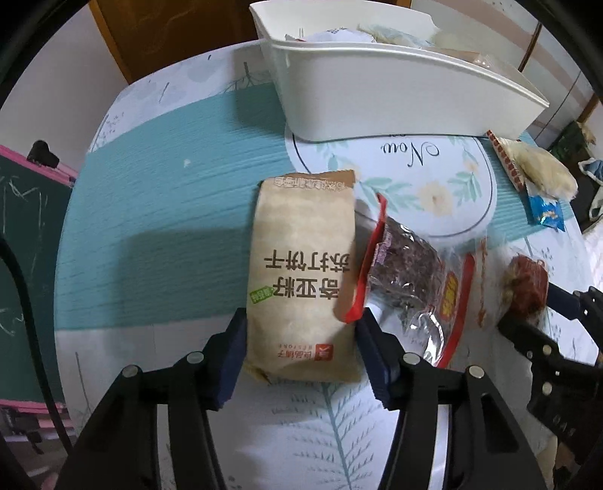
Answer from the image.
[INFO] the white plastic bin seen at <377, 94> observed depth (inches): 4.6
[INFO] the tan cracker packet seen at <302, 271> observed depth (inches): 4.7
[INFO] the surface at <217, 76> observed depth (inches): 8.6
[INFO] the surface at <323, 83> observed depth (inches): 4.2
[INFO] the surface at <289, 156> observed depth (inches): 6.4
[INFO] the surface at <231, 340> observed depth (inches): 3.4
